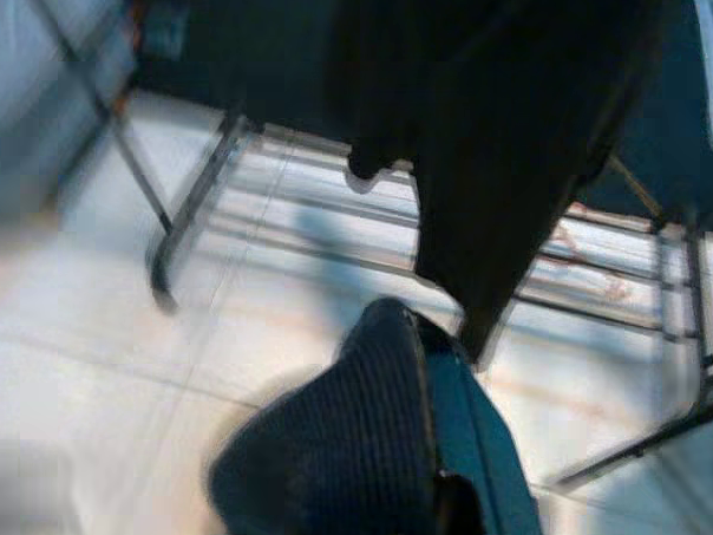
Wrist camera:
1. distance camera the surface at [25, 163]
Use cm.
88.4
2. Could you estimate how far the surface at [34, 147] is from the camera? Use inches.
35.0
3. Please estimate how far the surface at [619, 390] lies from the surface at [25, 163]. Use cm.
120.2
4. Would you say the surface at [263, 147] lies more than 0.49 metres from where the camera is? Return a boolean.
true
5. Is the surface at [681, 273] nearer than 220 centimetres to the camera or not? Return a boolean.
true
